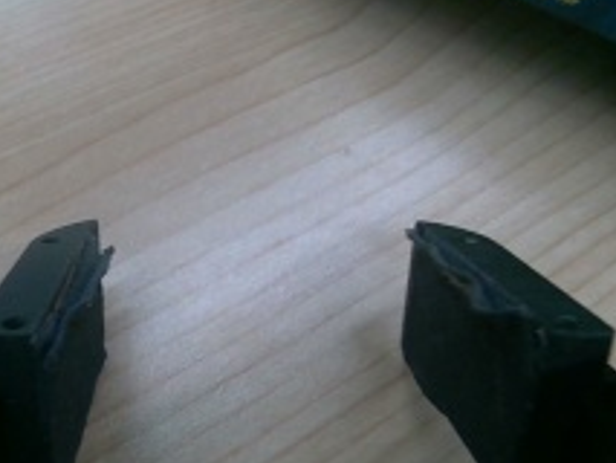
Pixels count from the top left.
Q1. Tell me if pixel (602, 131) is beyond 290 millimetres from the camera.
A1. no

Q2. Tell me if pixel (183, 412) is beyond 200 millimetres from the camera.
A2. no

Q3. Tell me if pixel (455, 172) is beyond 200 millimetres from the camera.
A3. no

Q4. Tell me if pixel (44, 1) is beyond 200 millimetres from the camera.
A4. no

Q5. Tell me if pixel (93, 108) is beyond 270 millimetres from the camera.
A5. no

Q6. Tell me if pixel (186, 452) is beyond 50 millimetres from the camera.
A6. yes

